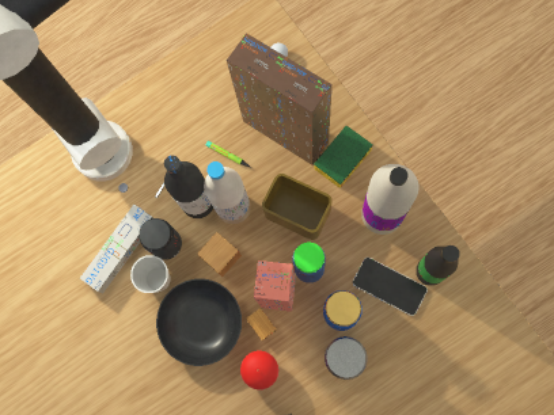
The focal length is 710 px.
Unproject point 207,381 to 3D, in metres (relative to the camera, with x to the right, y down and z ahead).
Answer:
(-0.146, 0.364, 1.485)

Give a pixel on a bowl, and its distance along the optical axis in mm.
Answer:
(198, 322), 1509 mm

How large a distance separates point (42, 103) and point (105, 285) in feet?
1.53

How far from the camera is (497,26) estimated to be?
8.093ft

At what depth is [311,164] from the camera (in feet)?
5.17

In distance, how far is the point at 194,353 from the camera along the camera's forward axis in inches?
58.46

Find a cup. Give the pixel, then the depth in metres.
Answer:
[150, 274], 1.538 metres

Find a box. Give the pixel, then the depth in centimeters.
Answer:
(281, 98), 129.0 centimeters

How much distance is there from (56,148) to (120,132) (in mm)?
165

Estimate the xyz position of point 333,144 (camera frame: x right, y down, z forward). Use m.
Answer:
(0.121, -0.136, 1.547)

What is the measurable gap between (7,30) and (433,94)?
67.51 inches

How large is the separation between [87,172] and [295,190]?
1.517 ft

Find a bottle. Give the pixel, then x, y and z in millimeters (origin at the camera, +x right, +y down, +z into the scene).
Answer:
(227,193), at (-94, -27, 1352)

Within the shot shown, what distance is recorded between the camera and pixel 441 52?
2456 mm

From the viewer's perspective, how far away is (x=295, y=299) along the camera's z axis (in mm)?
1515

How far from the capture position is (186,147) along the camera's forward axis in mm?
1603

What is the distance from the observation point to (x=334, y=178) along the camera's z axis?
5.018 ft

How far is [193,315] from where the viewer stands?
1.51 meters
